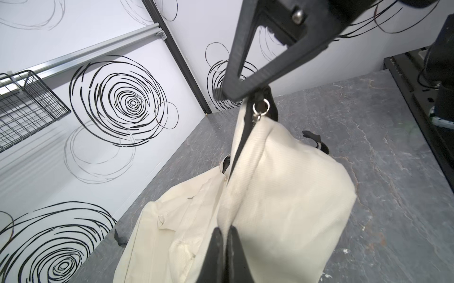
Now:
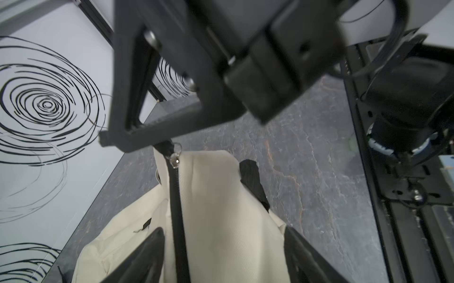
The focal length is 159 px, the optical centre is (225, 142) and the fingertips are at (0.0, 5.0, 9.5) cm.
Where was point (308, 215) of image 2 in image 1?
[364, 187]
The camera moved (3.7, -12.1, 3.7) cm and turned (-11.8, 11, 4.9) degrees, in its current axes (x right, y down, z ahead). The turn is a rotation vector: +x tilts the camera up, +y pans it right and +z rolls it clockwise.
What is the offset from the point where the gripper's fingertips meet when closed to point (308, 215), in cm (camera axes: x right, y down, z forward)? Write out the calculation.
Same point in image 1: (364, 187)
Lens distortion: small
With the camera's turn undone = (364, 187) rotated by (11.8, -11, -4.9) degrees = (316, 141)
Disparity in y = 141 - 215 = -74 px
Pixels from centre = 141 - 142 = -1 px
Depth = (focal length * move down - pixels from centre * move ahead) / disparity = (159 * (-12.1) - (-1) * 3.7) / (-74) = (-1923.9 - (-3.7)) / (-74) = -1920.2 / (-74) = 25.9 cm
Right of the camera ≈ 13.5 cm
Down from the camera ≈ 11.1 cm
Offset = (right, down, depth) - fingertips = (13.5, 11.1, 25.9) - (0.0, 5.0, 9.5) = (13.5, 6.1, 16.4) cm
Between the fingers? no
